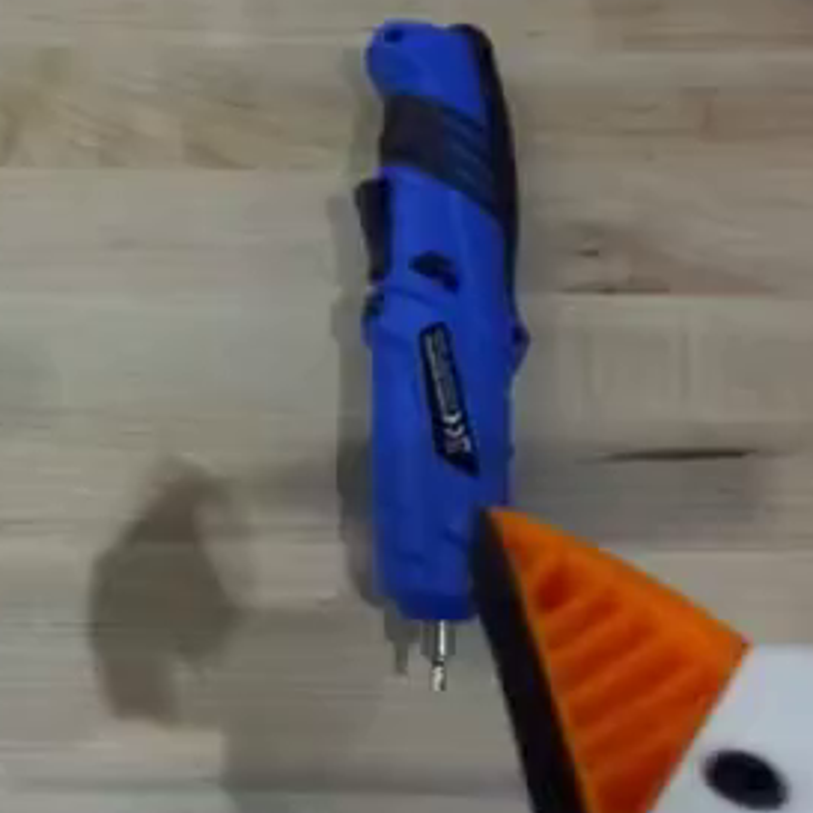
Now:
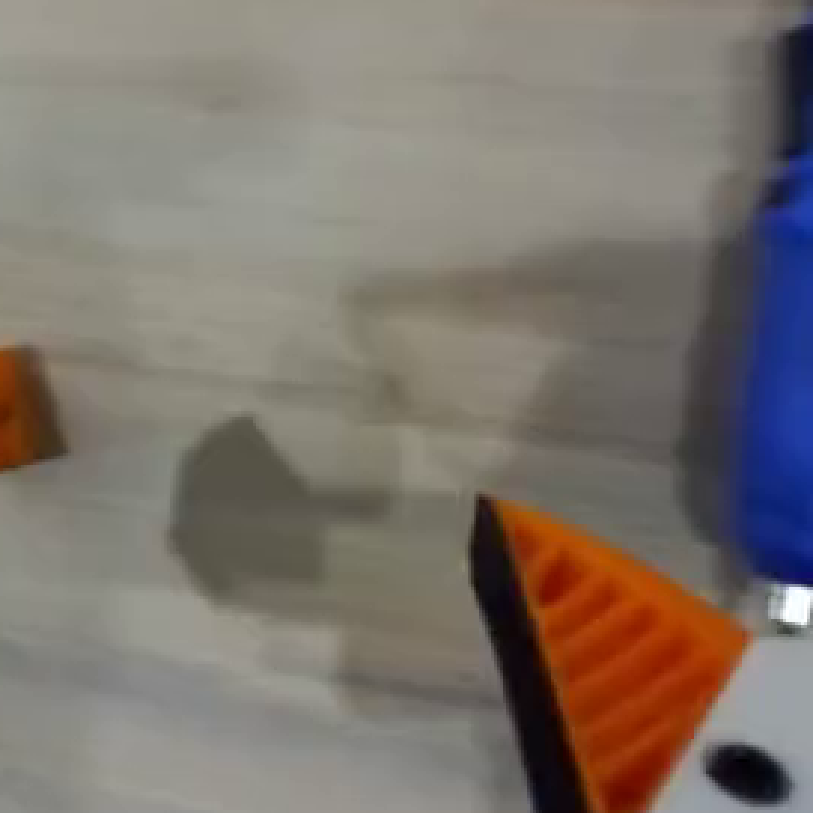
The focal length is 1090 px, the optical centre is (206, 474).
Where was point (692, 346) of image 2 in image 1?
[339, 441]
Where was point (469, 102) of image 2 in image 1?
[128, 264]
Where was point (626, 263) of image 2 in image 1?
[276, 380]
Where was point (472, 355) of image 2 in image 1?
[162, 472]
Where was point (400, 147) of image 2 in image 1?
[77, 305]
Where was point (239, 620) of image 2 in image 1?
out of view
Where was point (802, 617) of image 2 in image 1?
[466, 654]
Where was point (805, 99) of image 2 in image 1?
[379, 235]
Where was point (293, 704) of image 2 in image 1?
out of view
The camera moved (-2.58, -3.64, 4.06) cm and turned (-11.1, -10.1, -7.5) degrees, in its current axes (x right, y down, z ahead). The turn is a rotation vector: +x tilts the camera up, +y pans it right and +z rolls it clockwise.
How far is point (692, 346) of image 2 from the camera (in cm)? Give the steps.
In image 1: (339, 441)
Lens distortion: small
Corrected for the turn = (339, 441) rotated by (11.1, 10.1, 7.5) degrees = (564, 252)
Disparity in x = 564 − 692 = -128 px
Pixels from centre = 564 − 206 = 358 px
Depth = (focal length × move right − pixels from centre × move ahead) / disparity = (1090 × (-2.58) − 358 × 4.06) / (-128) = (-2812.2 − 1453.48) / (-128) = -4265.68 / (-128) = 33.3 cm
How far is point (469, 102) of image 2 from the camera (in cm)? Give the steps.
In image 1: (128, 264)
Lens distortion: small
Corrected for the turn = (128, 264) rotated by (11.1, 10.1, 7.5) degrees = (366, 36)
Disparity in x = 366 − 469 = -103 px
Pixels from centre = 366 − 206 = 160 px
Depth = (focal length × move right − pixels from centre × move ahead) / disparity = (1090 × (-2.58) − 160 × 4.06) / (-103) = (-2812.2 − 649.6) / (-103) = -3461.8 / (-103) = 33.6 cm
